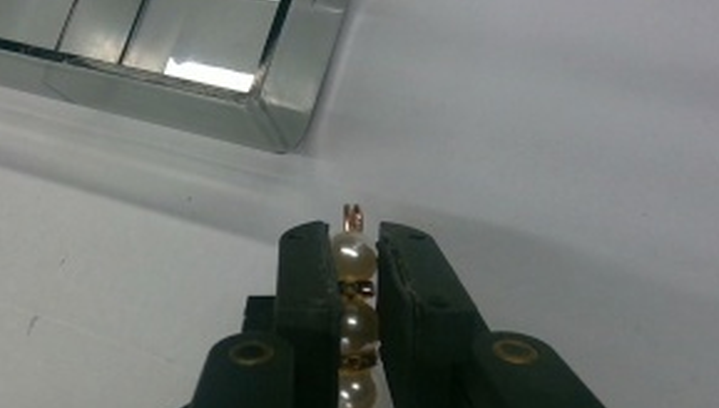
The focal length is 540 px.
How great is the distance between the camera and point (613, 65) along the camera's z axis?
0.472ft

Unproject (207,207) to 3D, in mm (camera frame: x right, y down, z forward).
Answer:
(-41, 1, 144)

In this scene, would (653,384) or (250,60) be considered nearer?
(653,384)

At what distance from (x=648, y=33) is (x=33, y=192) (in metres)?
0.17

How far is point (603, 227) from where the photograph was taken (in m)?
0.14

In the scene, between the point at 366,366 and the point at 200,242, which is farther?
the point at 200,242

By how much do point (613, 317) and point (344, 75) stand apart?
0.293 ft

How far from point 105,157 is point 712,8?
163 millimetres

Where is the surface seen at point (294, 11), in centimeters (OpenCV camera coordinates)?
(-1.3, -3.8, 10.8)

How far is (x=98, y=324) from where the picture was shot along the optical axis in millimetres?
138

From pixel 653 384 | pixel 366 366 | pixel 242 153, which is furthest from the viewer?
pixel 242 153

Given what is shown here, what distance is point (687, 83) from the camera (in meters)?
0.14

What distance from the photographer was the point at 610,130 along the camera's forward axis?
140 mm

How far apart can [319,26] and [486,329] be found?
8.4 cm

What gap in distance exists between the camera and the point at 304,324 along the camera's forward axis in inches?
2.90

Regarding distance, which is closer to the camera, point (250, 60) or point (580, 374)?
point (580, 374)

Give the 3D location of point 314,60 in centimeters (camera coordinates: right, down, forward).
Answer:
(-1.1, -3.5, 13.4)

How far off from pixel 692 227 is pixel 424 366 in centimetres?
9.2

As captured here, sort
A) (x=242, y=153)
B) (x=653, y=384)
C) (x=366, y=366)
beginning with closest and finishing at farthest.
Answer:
(x=366, y=366), (x=653, y=384), (x=242, y=153)

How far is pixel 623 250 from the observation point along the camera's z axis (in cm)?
13.3

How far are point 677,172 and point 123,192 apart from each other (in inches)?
5.58

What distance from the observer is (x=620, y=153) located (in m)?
0.14

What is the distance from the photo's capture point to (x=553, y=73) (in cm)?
14.5
